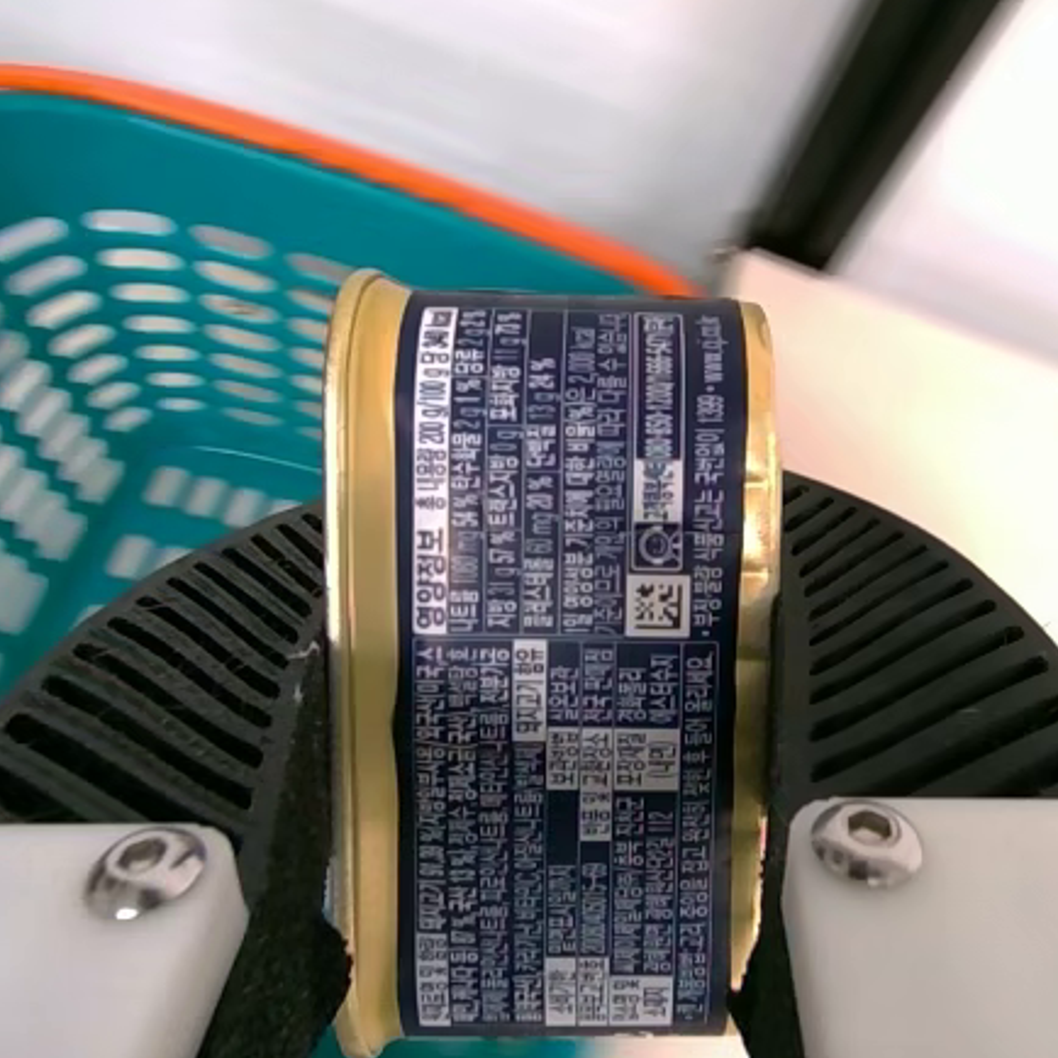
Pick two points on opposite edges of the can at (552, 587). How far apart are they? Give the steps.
Real size ≈ 8.2 cm
Opposite edges: (552, 296), (552, 1034)
Apparent size = 1034 − 296 = 738 px
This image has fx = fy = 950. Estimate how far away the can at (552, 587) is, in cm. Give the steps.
Distance = focal length × real size / apparent size = 950 × 8.2 / 738 = 10.6 cm
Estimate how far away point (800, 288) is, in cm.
39.6
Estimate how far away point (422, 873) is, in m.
0.103
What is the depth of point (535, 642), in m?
0.101
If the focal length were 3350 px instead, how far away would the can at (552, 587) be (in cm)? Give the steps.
Distance = focal length × real size / apparent size = 3350 × 8.2 / 738 = 37.2 cm
